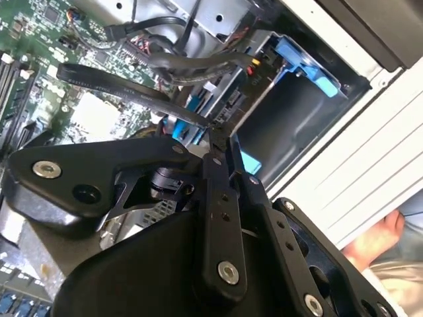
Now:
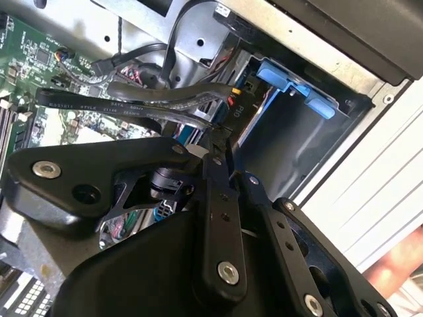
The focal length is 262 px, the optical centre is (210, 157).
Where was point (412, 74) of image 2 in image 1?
[405, 63]
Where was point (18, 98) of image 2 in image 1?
[21, 54]
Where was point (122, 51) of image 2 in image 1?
[134, 20]
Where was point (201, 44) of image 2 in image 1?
[219, 20]
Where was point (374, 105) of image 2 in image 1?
[371, 88]
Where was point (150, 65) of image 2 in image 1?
[160, 37]
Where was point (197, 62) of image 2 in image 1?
[214, 37]
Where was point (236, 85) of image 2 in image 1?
[256, 56]
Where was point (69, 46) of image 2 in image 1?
[80, 8]
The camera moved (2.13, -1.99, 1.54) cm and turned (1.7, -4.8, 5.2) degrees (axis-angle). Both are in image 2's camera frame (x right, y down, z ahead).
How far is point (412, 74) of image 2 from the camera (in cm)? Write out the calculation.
In image 1: (405, 63)
Lens distortion: small
With the camera's turn undone = (405, 63) rotated by (-1.7, 4.8, -5.2) degrees = (429, 46)
Disparity in y = 46 - 74 = -28 px
Pixels from centre = 46 - 157 = -111 px
Depth = (focal length × move down - pixels from centre × move ahead) / disparity = (262 × (-1.99) - (-111) × 1.54) / (-28) = (-521.38 - (-170.94)) / (-28) = -350.44 / (-28) = 12.5 cm
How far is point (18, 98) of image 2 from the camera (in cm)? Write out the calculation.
In image 1: (21, 54)
Lens distortion: small
With the camera's turn undone = (21, 54) rotated by (-1.7, 4.8, -5.2) degrees = (47, 84)
Disparity in x = 47 - 18 = 29 px
Pixels from centre = 47 - 210 = -163 px
Depth = (focal length × move right - pixels from centre × move ahead) / disparity = (262 × 2.13 - (-163) × 1.54) / 29 = (558.06 - (-251.02)) / 29 = 809.08 / 29 = 27.9 cm
